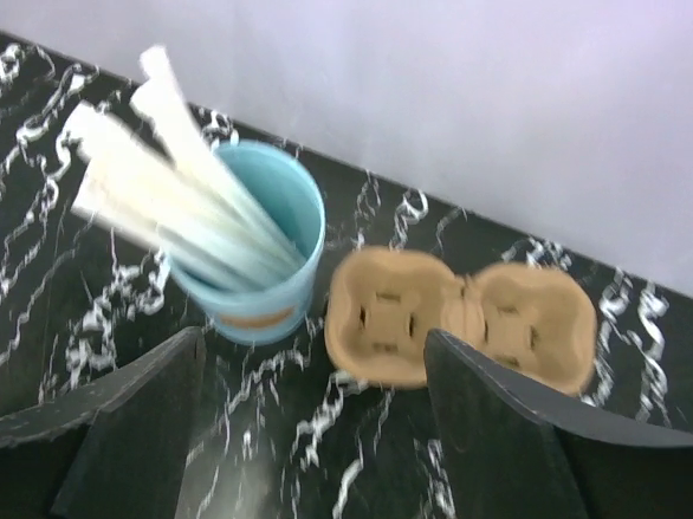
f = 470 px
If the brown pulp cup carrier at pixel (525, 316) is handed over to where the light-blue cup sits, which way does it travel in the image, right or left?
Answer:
Left
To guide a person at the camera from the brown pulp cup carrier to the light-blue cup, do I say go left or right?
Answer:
Left
